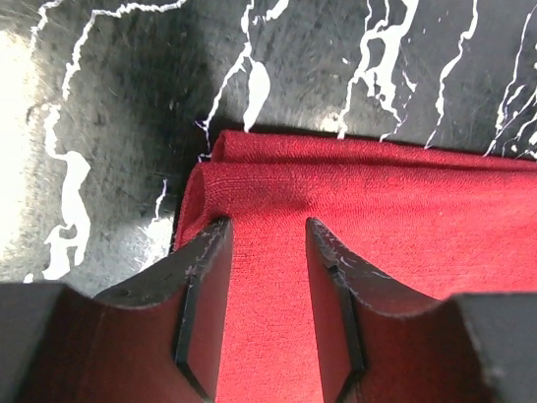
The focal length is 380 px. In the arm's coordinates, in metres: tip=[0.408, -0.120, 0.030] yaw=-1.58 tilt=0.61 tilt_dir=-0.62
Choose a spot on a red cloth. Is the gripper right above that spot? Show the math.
Red cloth: pixel (447, 222)
Going straight down, the gripper lands at: (260, 213)
Error right in the image ~ 0.107 m
Error up in the image ~ -0.024 m
Image right, in the arm's axes = (cos(yaw), sin(yaw)) = (cos(-1.58), sin(-1.58)) = (-0.009, -1.000)
Image up, in the arm's axes = (-sin(yaw), cos(yaw)) = (1.000, -0.009)
Move = error right * image right + error up * image up = 0.107 * (-0.009, -1.000) + (-0.024) * (1.000, -0.009) = (-0.025, -0.107) m
Goal = tip + move = (0.408, -0.120) + (-0.025, -0.107) = (0.383, -0.227) m
Distance to move = sqrt((-0.025)**2 + (-0.107)**2) = 0.110 m
Lined up (within 0.02 m)? 0.110 >= 0.02, so no
